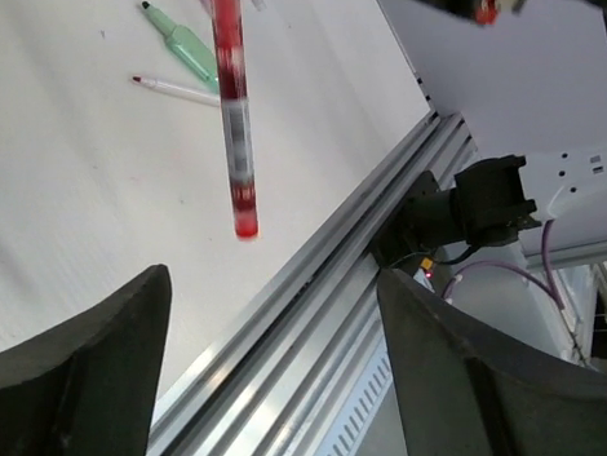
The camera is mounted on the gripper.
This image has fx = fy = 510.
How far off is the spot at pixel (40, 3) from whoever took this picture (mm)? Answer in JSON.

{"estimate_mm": 325}

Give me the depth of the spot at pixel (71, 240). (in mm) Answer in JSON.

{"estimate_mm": 305}

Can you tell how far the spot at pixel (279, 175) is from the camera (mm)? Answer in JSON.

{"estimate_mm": 465}

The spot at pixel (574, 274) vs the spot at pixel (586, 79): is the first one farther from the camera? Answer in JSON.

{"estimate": true}

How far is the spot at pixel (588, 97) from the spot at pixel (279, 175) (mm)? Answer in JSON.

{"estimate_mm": 539}

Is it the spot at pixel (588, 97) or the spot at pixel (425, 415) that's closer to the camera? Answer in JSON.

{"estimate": "spot at pixel (425, 415)"}

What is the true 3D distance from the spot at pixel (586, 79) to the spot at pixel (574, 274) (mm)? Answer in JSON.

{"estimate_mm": 480}

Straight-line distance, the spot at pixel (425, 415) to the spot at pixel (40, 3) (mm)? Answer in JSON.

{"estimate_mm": 353}

